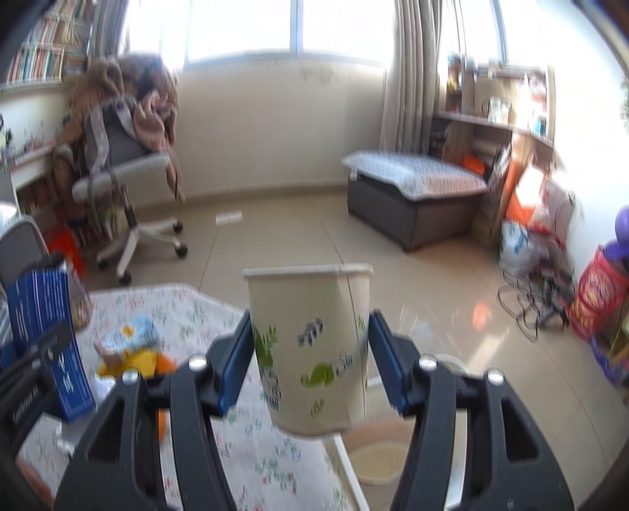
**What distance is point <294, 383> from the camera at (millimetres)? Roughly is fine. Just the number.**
89

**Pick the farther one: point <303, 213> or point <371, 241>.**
point <303, 213>

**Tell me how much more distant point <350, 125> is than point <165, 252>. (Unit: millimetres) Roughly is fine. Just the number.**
469

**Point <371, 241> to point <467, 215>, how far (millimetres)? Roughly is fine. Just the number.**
584

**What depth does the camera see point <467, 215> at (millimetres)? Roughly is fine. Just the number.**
1135

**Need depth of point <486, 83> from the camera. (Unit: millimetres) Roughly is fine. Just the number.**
1093

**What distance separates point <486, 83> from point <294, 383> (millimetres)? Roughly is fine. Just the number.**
2118

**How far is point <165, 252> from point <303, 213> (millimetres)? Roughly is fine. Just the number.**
838

